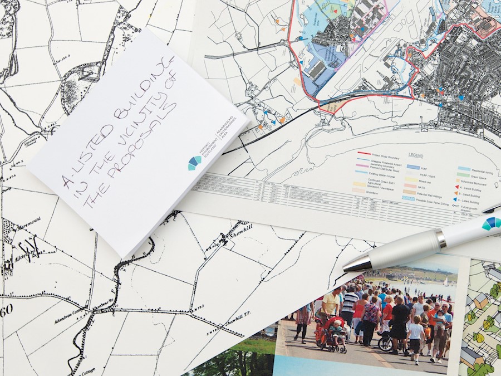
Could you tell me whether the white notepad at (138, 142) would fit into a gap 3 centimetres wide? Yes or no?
no

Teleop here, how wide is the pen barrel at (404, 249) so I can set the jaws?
1.4 centimetres

